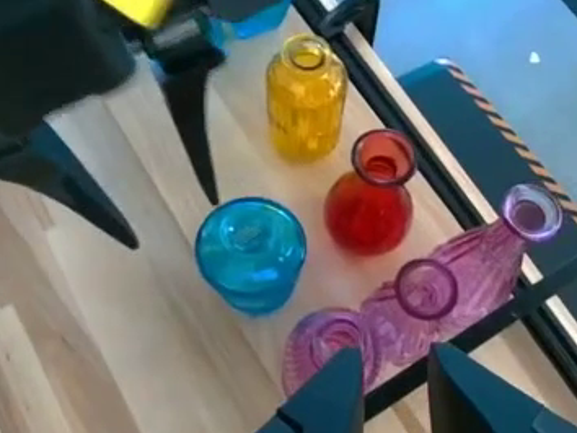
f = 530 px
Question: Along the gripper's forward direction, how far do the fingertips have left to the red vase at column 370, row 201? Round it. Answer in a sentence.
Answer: Projected onto the approach axis, the distance from the fingertips to the red vase at column 370, row 201 comes to 27 centimetres.

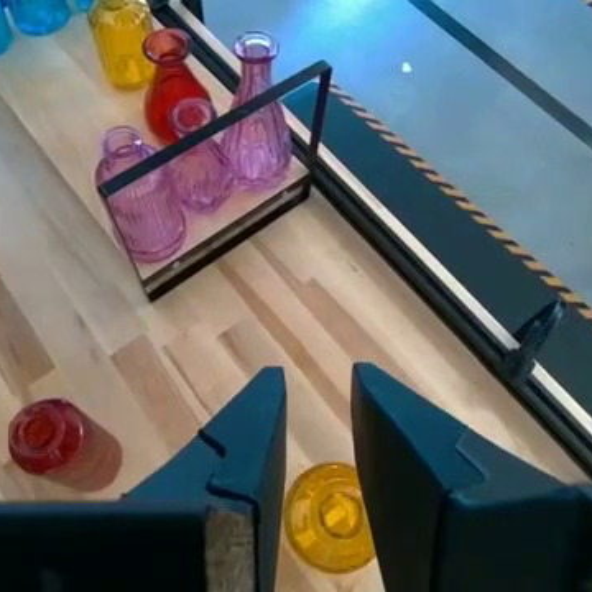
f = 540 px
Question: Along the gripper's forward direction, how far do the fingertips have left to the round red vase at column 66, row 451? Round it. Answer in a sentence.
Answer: Projected onto the approach axis, the distance from the fingertips to the round red vase at column 66, row 451 comes to 19 centimetres.

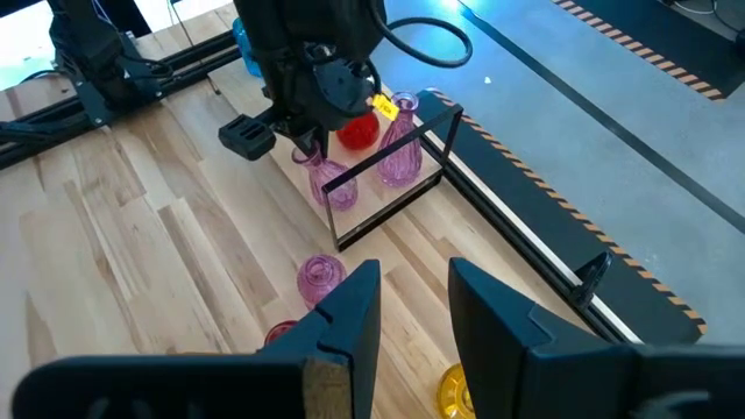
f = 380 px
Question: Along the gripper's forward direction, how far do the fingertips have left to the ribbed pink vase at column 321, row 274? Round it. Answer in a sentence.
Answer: Projected onto the approach axis, the distance from the fingertips to the ribbed pink vase at column 321, row 274 comes to 28 centimetres.

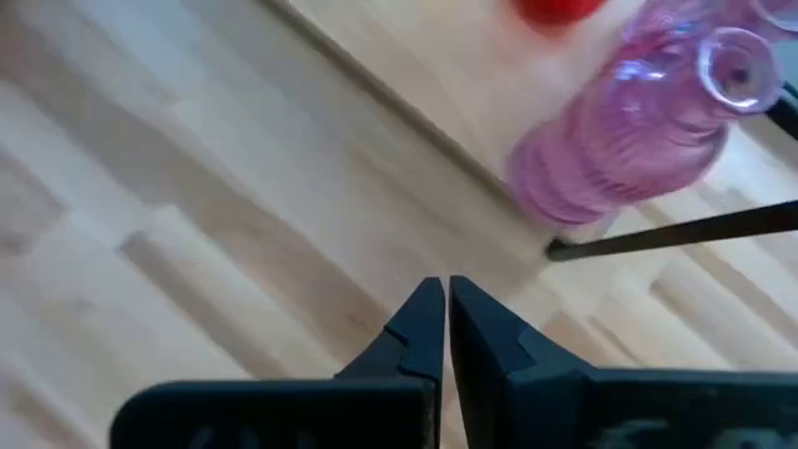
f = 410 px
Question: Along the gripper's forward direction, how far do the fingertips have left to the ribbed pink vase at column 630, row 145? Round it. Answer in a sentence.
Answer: Projected onto the approach axis, the distance from the fingertips to the ribbed pink vase at column 630, row 145 comes to 7 centimetres.

